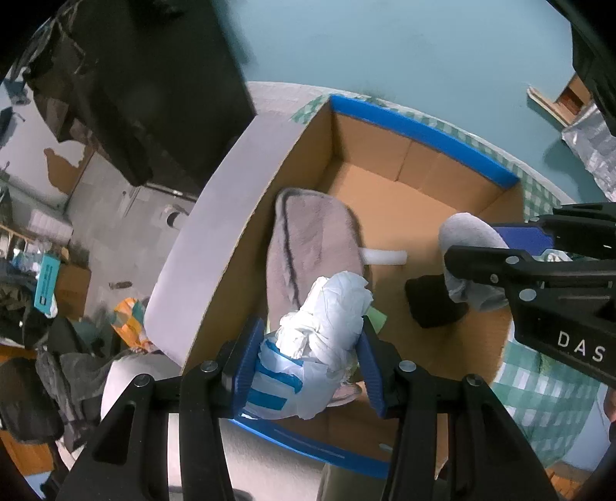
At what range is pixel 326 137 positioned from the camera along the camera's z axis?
0.805 feet

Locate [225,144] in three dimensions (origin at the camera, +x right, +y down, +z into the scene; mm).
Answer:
(-336, -476, 855)

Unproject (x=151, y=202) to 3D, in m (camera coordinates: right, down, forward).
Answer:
(-0.931, -0.339, 1.169)

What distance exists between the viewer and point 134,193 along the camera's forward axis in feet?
3.957

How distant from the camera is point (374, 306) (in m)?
0.253

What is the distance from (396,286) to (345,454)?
185 millimetres

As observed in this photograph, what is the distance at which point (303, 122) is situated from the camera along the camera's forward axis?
0.724m

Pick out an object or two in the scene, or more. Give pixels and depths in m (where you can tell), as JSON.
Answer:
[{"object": "dark cabinet", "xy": [154, 77]}, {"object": "light grey sock", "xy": [469, 230], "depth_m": 0.113}, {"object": "open cardboard box", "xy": [424, 127], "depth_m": 0.184}, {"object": "white foam tube", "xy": [385, 257], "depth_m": 0.252}, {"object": "grey-pink towel", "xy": [312, 239], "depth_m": 0.219}]

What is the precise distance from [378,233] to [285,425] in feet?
0.744

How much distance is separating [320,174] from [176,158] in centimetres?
61.1

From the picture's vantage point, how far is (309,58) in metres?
0.589

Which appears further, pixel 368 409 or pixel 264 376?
pixel 368 409

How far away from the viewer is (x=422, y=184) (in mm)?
263

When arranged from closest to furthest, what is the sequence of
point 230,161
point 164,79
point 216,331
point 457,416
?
point 457,416 < point 216,331 < point 230,161 < point 164,79

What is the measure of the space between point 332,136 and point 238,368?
272 millimetres

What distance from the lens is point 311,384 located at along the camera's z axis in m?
0.093

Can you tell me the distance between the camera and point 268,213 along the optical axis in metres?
0.197

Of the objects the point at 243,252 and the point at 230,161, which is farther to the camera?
the point at 230,161
